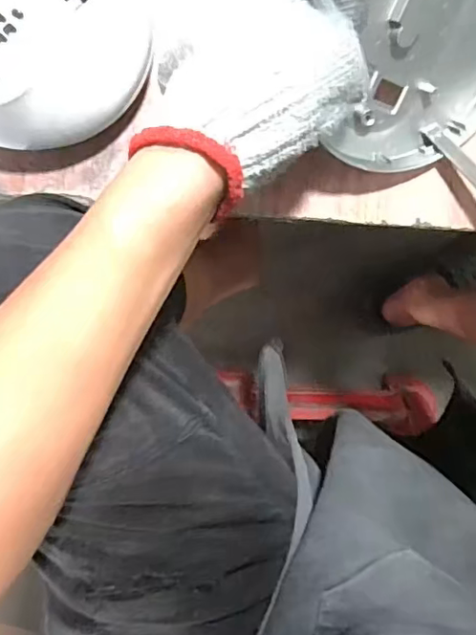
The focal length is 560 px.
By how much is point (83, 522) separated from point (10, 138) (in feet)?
0.68

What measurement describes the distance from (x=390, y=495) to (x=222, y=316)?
620 mm

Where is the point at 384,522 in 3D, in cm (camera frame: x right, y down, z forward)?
(10.7, 14.5, 42.7)

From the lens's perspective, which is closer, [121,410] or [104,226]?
[104,226]

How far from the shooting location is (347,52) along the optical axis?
21.9 centimetres

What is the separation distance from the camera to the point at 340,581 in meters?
0.37

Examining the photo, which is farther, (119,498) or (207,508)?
(207,508)

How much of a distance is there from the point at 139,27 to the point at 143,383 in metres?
0.19

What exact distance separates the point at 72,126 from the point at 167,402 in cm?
16.0

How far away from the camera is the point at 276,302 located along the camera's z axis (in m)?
1.03

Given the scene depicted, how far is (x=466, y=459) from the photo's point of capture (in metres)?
0.50

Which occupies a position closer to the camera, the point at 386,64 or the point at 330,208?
the point at 386,64

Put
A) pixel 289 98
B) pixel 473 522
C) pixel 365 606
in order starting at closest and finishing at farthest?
pixel 289 98 → pixel 365 606 → pixel 473 522

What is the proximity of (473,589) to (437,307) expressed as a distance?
20.75 inches

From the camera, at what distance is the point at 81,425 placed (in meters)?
0.24

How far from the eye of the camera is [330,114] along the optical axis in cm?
22.9

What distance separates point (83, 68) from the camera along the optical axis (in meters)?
0.29

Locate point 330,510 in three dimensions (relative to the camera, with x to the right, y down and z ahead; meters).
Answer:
(0.067, 0.134, 0.421)

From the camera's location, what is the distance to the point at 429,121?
12.01 inches

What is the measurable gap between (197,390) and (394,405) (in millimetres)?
564

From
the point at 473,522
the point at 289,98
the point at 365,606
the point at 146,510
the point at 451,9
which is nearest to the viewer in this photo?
the point at 289,98

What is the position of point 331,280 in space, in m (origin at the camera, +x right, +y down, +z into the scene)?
(0.168, -0.070, 1.001)

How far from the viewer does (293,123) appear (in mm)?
218
